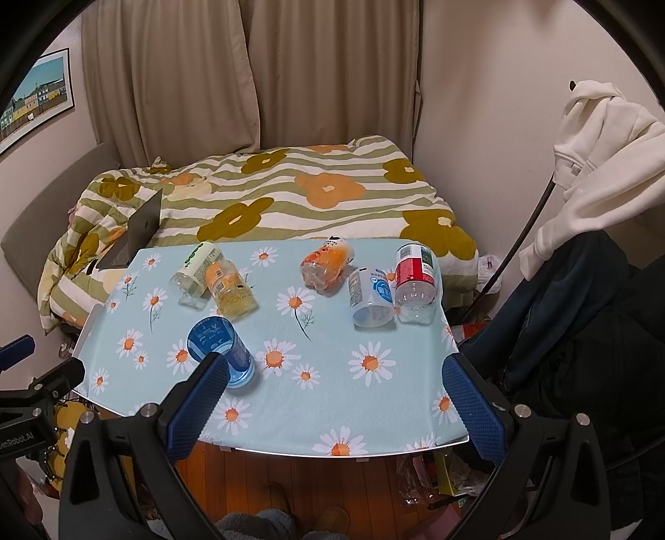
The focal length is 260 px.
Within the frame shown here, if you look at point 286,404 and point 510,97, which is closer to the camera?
point 286,404

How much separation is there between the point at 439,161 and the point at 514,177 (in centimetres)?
57.7

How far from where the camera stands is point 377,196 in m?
0.963

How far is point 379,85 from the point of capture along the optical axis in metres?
1.243

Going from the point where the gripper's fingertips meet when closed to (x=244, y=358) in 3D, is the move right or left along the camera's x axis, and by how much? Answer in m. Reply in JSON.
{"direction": "left", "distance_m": 0.114}

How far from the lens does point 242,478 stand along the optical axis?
754 mm

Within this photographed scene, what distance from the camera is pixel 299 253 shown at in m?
0.492

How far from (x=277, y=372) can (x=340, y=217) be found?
65.4 cm

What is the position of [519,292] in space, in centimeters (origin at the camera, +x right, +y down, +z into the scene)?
(31.5, 1.7, 34.8)

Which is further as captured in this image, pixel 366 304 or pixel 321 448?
pixel 366 304

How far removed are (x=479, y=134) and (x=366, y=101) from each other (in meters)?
0.870

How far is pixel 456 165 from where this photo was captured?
3.310 ft

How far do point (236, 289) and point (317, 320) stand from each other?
0.435 feet

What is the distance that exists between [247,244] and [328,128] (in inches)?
51.41

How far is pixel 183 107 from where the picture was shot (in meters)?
1.119

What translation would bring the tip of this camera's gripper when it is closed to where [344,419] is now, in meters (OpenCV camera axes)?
(0.013, 0.134, 0.159)

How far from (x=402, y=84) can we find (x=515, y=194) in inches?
42.15

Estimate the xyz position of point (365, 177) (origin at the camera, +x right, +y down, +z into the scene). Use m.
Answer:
(0.145, -0.477, 1.082)

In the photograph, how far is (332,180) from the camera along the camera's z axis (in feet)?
3.464

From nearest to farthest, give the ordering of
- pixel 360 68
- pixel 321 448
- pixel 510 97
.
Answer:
pixel 321 448 → pixel 510 97 → pixel 360 68

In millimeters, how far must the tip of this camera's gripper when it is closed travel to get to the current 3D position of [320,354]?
232

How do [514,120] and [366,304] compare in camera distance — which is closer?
[366,304]

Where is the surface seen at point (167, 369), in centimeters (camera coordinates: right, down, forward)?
(-25.9, 13.7, 32.3)

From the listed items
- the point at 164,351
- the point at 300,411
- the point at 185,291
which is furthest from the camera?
the point at 185,291

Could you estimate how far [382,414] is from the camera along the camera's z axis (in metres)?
0.290

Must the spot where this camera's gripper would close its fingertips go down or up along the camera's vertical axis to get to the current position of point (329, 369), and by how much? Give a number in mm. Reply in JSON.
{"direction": "down", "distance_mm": 82}

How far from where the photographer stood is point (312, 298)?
419mm
